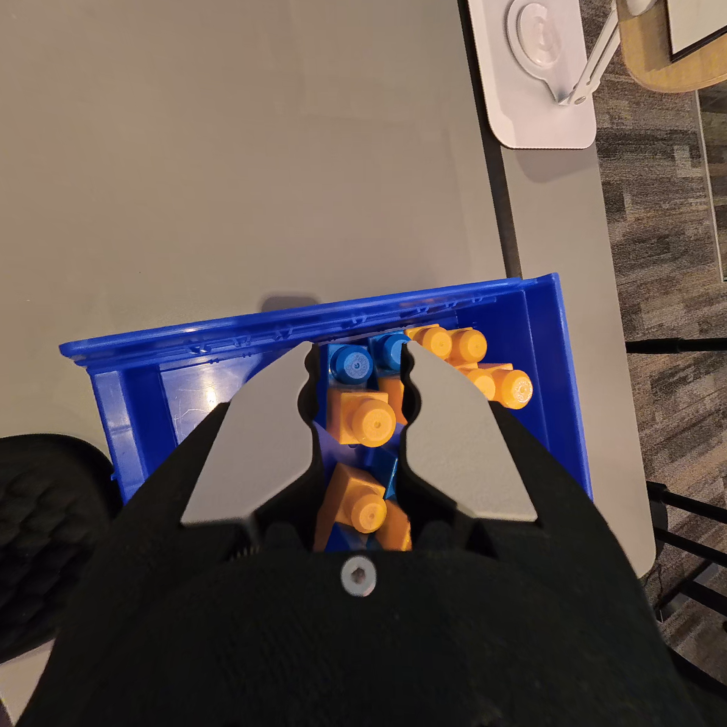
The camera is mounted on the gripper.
### Compute the depth of the spot at pixel (560, 202) in camera coordinates. Use centimeters. Tell me briefly.
The spot at pixel (560, 202) sits 35.8 centimetres from the camera.

### Give me the range from the camera to the spot at pixel (398, 425). Use centimeters. Answer in a sentence.
The spot at pixel (398, 425) has a depth from the camera of 26.9 centimetres.

### What's the depth to the spot at pixel (356, 720)? Use centimeters. Answer in a sentence.
Looking through the camera, the spot at pixel (356, 720) is about 3.7 centimetres away.

### distance from camera to the spot at pixel (276, 209)? Use centimeters. Answer in a sentence.
The camera sees the spot at pixel (276, 209) at a depth of 24.7 centimetres.

### Of the spot at pixel (28, 630) and the spot at pixel (718, 207), which is a longer way from the camera? Answer in a sentence.
Depth comparison of the spot at pixel (28, 630) and the spot at pixel (718, 207): the farther is the spot at pixel (718, 207).

### In this picture, how far from the camera is the spot at pixel (14, 478)? Use centimeters. Answer in a sentence.
Measured from the camera, the spot at pixel (14, 478) is 17.8 centimetres away.

### Let me check the distance from the spot at pixel (560, 202) to the spot at pixel (28, 630). Use centimeters. Answer in a sentence.
distance from the spot at pixel (560, 202) to the spot at pixel (28, 630) is roughly 57.9 centimetres

